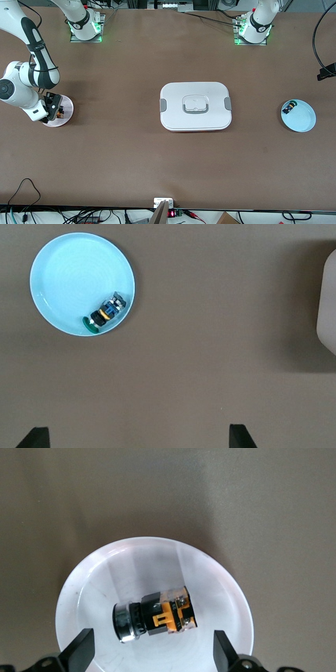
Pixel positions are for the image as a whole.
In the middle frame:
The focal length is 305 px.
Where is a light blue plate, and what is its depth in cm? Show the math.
Location: (67, 276)
Endpoints: (30, 284), (135, 284)
Size in the image = 135 - 30 = 105 px
Physical size ≈ 18.8 cm
Depth = focal length · physical size / size in the image = 305 · 18.8 / 105 = 54.6 cm
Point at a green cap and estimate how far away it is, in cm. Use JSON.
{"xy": [107, 313], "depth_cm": 53.1}
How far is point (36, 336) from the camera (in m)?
0.580
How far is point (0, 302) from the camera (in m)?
0.563
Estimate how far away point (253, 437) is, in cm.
63.6
